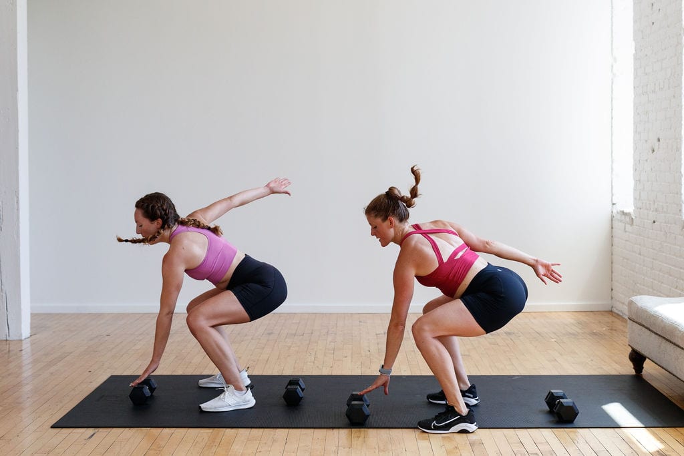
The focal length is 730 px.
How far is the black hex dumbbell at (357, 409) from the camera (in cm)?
337.5
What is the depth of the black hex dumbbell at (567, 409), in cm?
335.5
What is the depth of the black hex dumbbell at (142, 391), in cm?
369.1
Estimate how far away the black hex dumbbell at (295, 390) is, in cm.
367.4
